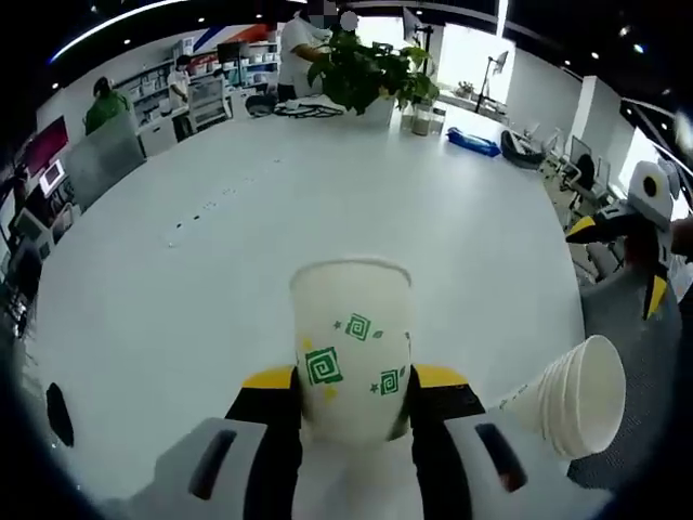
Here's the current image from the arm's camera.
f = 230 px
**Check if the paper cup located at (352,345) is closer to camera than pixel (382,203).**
yes

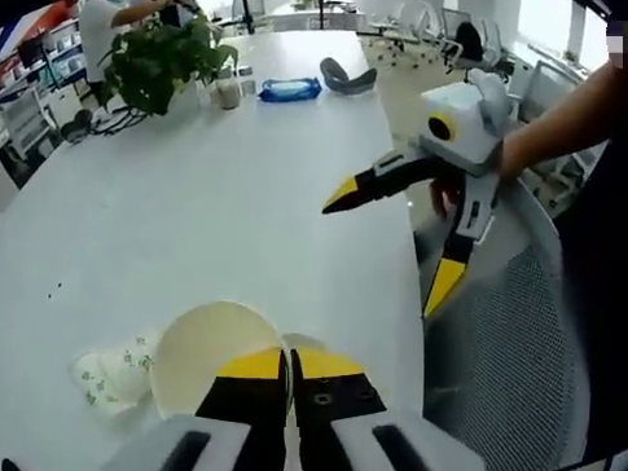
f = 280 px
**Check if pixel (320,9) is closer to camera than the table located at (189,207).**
no

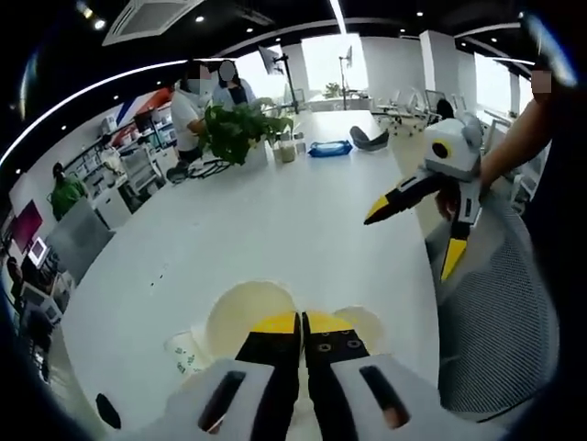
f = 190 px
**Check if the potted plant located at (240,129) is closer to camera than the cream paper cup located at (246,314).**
no

